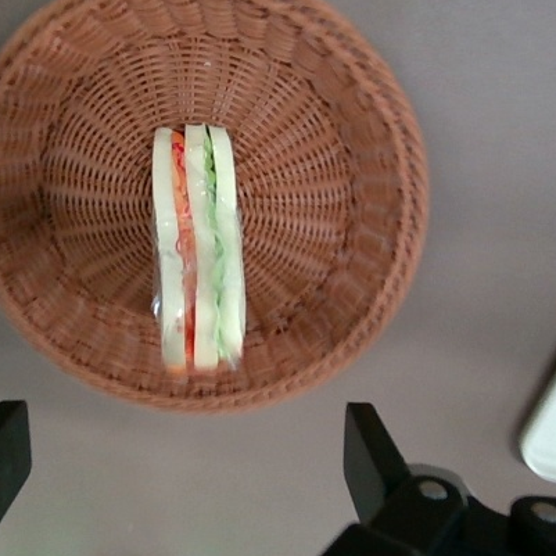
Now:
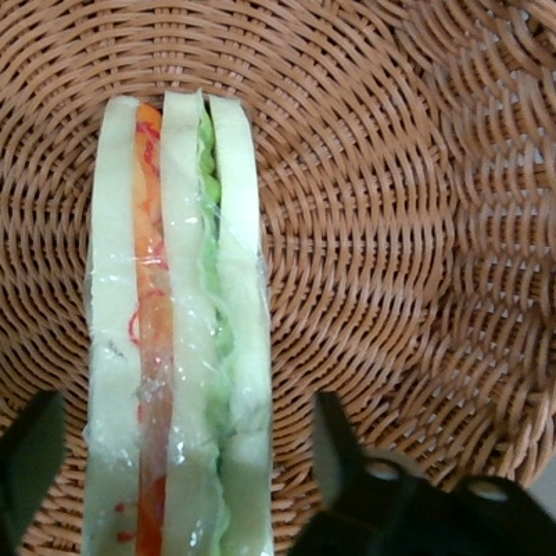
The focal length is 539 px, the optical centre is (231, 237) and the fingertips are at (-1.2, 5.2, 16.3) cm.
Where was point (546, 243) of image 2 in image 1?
[389, 197]
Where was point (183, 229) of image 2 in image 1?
[198, 198]
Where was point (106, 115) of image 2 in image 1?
[155, 139]
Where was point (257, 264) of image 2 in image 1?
[234, 214]
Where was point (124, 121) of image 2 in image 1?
[165, 142]
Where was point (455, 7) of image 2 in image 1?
[335, 76]
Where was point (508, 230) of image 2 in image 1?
[374, 190]
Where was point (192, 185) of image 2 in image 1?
[201, 176]
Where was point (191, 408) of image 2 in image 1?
[205, 279]
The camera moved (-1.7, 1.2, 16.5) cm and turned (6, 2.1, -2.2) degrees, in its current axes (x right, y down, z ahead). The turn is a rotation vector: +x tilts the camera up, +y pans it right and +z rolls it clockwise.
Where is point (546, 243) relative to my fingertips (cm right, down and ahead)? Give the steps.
Match in image 1: (389, 197)
Lens distortion: small
With the camera's turn undone = (389, 197) rotated by (-6, -2.1, 2.2) degrees = (368, 259)
Shift in x = 368 − 546 = -178 px
Pixels from centre = 368 − 231 = 137 px
Depth = (focal length × move right − pixels from centre × move ahead) / shift = (539 × (-1.7) − 137 × 16.5) / (-178) = (-916.3 − 2260.5) / (-178) = -3176.8 / (-178) = 17.8 cm
Right of the camera = (x − centre x) × depth / focal length = (546 − 231) × 17.8 / 539 = 10.4 cm
Down from the camera = (y − centre y) × depth / focal length = (243 − 237) × 17.8 / 539 = 0.2 cm
Offset = (right, down, depth) − fingertips = (10.4, 0.2, 17.8) − (-1.2, 5.2, 16.3) = (11.6, -5.0, 1.5) cm
Between the fingers? no
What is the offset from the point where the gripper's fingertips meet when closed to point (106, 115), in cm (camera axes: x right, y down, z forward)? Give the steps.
Match in image 1: (155, 139)
Lens distortion: small
With the camera's turn undone = (155, 139) rotated by (-6, -2.1, 2.2) degrees = (139, 193)
Shift in y = 193 − 115 = 78 px
Pixels from centre = 193 − 237 = -44 px
Depth = (focal length × move down − pixels from centre × move ahead) / shift = (539 × 1.2 − (-44) × 16.5) / 78 = (646.8 − (-726)) / 78 = 1372.8 / 78 = 17.6 cm
Right of the camera = (x − centre x) × depth / focal length = (106 − 231) × 17.6 / 539 = -4.1 cm
Down from the camera = (y − centre y) × depth / focal length = (115 − 237) × 17.6 / 539 = -4.0 cm
Offset = (right, down, depth) − fingertips = (-4.1, -4.0, 17.6) − (-1.2, 5.2, 16.3) = (-2.9, -9.2, 1.3) cm
Between the fingers? no
